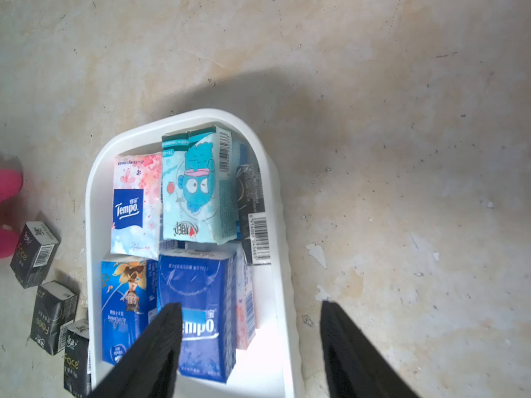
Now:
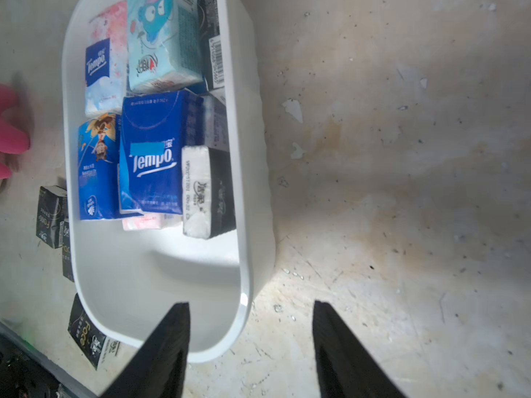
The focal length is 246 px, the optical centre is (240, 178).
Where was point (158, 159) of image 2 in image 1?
[199, 328]
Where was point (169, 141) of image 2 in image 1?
[211, 311]
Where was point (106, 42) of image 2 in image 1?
[139, 192]
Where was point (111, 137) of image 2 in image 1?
[143, 286]
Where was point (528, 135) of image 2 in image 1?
[526, 319]
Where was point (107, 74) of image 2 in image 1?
[140, 225]
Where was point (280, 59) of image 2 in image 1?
[302, 205]
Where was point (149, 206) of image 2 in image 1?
[190, 373]
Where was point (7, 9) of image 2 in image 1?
out of view
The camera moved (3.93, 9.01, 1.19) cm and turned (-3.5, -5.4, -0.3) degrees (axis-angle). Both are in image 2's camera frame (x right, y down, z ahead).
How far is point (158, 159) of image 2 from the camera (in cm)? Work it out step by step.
In image 1: (199, 328)
Lens distortion: small, but non-square pixels can throw off triangulation
Estimated depth ≈ 15.0 cm
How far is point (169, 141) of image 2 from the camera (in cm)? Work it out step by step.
In image 1: (211, 311)
Lens distortion: small, but non-square pixels can throw off triangulation
Estimated depth ≈ 14.8 cm
